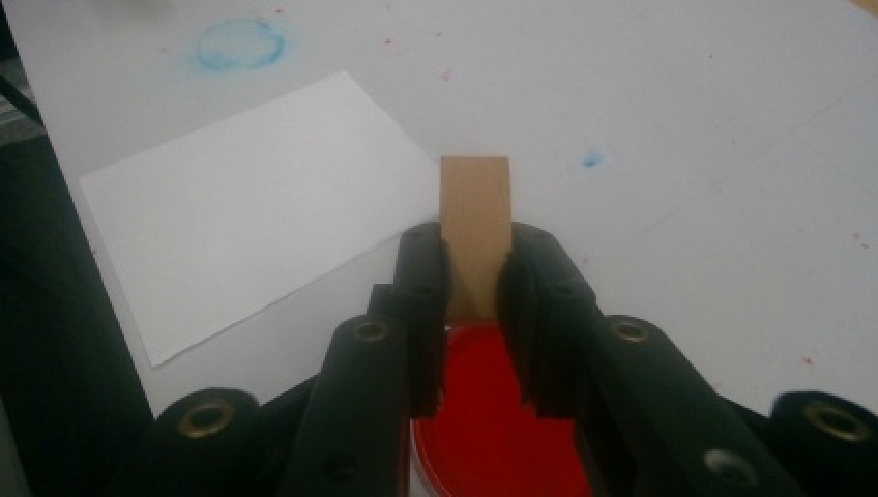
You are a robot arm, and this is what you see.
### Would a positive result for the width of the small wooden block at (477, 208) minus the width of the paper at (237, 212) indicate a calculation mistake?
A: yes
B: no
A: yes

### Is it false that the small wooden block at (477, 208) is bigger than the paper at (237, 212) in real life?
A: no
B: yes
B: yes

